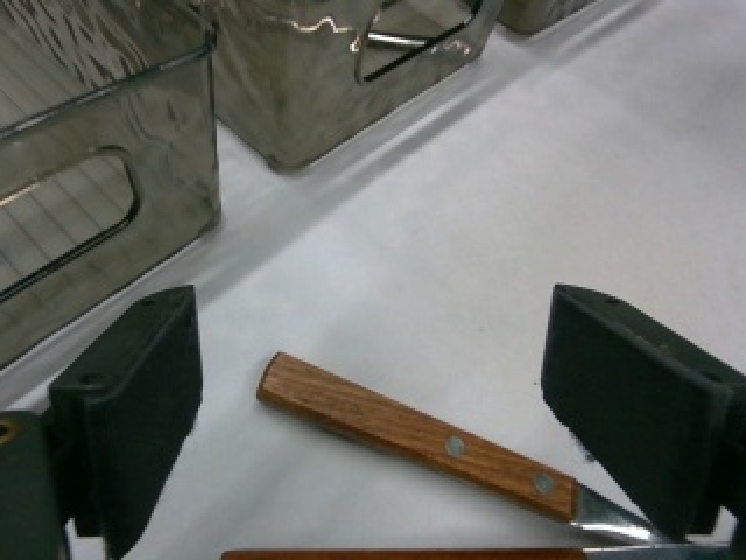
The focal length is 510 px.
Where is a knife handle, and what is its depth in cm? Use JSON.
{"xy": [301, 390], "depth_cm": 15.5}
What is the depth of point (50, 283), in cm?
14.5
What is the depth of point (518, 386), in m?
0.176
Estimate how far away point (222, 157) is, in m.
0.215
